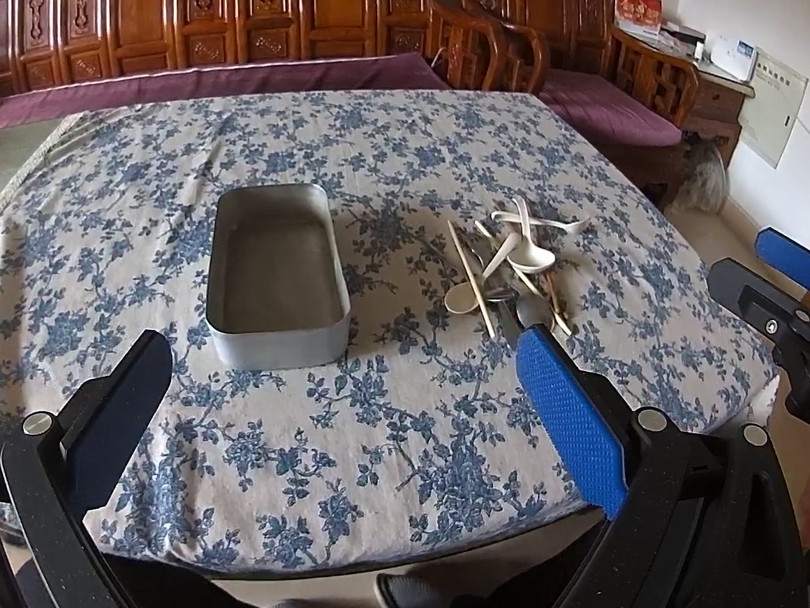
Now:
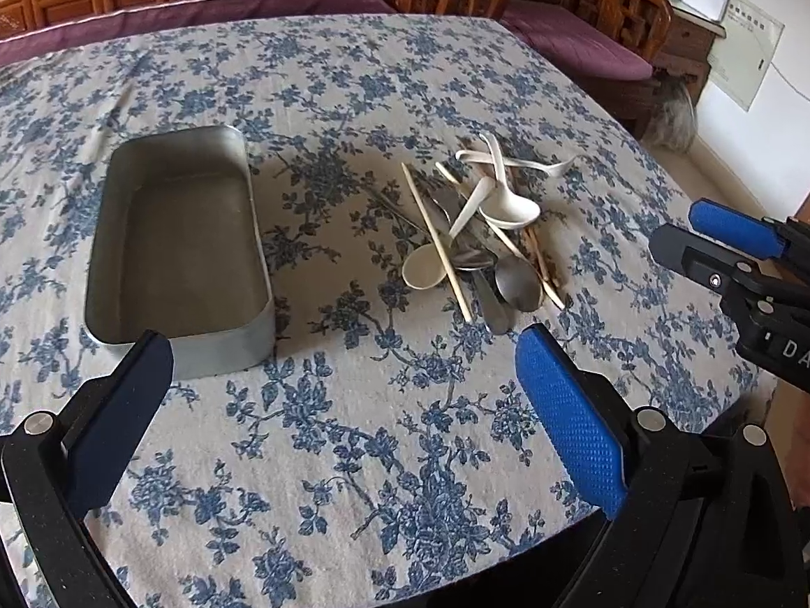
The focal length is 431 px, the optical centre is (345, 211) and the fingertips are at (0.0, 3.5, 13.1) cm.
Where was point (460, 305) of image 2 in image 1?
[488, 327]
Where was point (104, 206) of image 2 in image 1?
[214, 241]
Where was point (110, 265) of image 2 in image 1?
[217, 286]
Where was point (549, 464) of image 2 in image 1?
[551, 448]
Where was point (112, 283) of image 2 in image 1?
[218, 299]
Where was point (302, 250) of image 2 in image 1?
[368, 283]
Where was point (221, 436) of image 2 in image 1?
[302, 411]
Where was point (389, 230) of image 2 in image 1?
[436, 271]
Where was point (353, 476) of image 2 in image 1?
[400, 444]
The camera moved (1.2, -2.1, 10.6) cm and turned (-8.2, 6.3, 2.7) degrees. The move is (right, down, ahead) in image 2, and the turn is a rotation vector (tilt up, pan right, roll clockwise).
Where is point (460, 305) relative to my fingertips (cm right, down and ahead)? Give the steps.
In image 1: (488, 327)
Lens distortion: too large to triangulate
Estimated depth ≈ 31.1 cm
Right of the camera ≈ 8.7 cm
Down from the camera ≈ 7.1 cm
Offset = (right, down, depth) − fingertips = (8.7, 7.1, 31.1) − (0.0, 3.5, 13.1) = (8.7, 3.6, 18.0) cm
Between the fingers? no
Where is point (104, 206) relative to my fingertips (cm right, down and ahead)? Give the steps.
In image 1: (214, 241)
Lens distortion: too large to triangulate
Estimated depth ≈ 29.9 cm
Right of the camera ≈ -18.8 cm
Down from the camera ≈ -0.4 cm
Offset = (right, down, depth) − fingertips = (-18.8, -0.4, 29.9) − (0.0, 3.5, 13.1) = (-18.8, -3.9, 16.8) cm
Between the fingers? no
